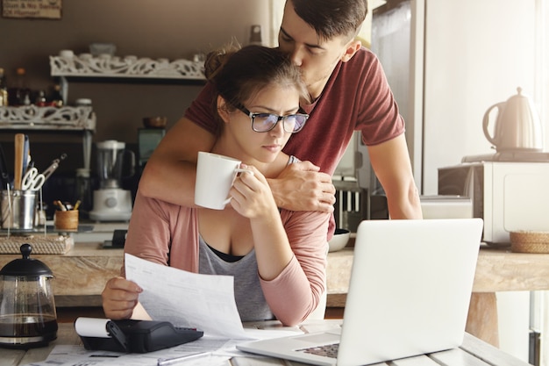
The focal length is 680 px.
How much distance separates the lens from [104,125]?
4.12 meters

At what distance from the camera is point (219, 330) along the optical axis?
45.0 inches

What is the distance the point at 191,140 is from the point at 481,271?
120cm

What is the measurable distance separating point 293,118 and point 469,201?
4.45 feet

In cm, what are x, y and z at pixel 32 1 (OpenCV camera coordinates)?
(-145, -109, 404)

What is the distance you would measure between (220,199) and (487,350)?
515 mm

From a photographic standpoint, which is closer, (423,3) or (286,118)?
(286,118)

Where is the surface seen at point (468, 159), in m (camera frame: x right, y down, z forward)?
(0.79, -0.10, 2.75)

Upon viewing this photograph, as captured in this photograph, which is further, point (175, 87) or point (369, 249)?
point (175, 87)

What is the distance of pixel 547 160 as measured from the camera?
2.50 metres

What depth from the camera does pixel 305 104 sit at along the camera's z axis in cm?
155

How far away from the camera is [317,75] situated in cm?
144

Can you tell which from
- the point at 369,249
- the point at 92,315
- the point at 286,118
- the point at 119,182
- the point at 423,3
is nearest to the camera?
the point at 369,249

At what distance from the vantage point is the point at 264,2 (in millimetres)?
4316

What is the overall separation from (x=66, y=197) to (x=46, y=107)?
0.55 meters

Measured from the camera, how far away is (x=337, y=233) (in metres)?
2.31

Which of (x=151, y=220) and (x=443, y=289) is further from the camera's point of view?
(x=151, y=220)

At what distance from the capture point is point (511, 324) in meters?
2.99

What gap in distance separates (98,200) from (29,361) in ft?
8.82

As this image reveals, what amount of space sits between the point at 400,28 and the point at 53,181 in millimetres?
2122

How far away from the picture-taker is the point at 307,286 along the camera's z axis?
127 centimetres

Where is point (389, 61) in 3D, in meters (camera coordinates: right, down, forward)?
(0.58, -0.61, 3.40)

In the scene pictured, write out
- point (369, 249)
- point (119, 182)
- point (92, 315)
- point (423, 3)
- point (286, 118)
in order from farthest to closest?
point (119, 182)
point (423, 3)
point (92, 315)
point (286, 118)
point (369, 249)
